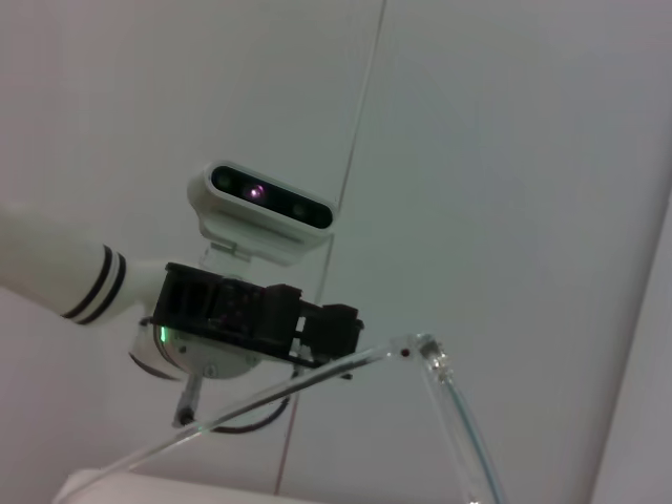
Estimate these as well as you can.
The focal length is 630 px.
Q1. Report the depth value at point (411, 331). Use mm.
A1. around 742 mm

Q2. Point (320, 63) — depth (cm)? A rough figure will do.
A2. around 69 cm

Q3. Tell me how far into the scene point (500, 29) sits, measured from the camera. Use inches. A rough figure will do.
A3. around 27 in

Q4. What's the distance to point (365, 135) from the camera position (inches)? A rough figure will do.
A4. around 28 in

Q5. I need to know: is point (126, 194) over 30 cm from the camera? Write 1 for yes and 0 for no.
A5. 1

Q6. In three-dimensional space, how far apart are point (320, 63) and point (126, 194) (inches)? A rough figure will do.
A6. around 10 in

